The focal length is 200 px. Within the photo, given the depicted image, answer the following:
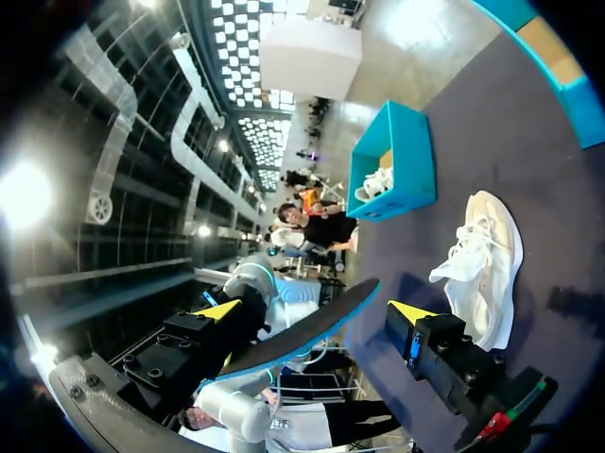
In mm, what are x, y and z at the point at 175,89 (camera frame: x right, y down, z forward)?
(-3657, -3725, 3165)

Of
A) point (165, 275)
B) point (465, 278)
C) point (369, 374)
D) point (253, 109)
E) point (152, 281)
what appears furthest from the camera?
point (253, 109)

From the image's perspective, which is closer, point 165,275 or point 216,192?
point 165,275

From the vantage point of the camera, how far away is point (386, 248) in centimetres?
70.4

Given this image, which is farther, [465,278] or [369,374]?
[369,374]

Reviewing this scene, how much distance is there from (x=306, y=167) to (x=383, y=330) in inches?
265.31

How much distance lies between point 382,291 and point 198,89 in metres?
6.66

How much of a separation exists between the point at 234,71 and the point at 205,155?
118.18 inches

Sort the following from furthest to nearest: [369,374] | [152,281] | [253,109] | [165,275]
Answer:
1. [253,109]
2. [165,275]
3. [152,281]
4. [369,374]

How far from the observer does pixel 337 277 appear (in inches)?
155.57

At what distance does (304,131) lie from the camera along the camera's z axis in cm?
643.2

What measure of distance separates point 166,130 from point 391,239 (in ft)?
18.53

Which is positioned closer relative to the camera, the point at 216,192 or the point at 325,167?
the point at 325,167

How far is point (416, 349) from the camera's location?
6.8 cm

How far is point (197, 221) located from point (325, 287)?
4.87 m

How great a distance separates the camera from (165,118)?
3.33m

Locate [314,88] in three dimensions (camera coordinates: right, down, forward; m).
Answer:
(-0.044, -4.281, 4.800)

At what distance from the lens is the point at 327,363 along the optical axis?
2.83m

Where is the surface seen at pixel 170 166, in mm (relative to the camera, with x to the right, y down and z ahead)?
(-3942, -1779, 4138)

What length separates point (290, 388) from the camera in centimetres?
197.9

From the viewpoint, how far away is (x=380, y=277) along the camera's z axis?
28.01 inches

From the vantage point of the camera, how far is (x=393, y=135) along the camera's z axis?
445 mm

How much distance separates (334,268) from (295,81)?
206.74 inches
